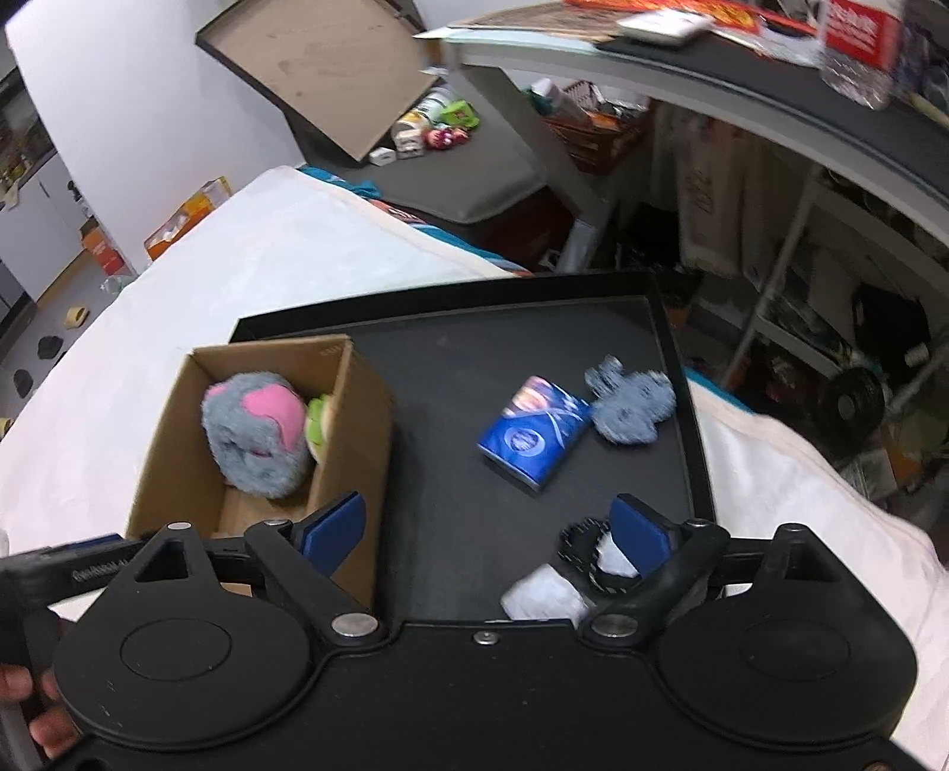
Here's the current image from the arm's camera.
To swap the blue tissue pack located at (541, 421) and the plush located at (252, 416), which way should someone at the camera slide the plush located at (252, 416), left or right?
Right
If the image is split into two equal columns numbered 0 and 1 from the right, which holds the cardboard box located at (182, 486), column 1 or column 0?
Column 1
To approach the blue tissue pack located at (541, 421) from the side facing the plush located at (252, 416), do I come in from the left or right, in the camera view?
Left
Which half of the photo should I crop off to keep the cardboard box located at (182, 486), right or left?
Right
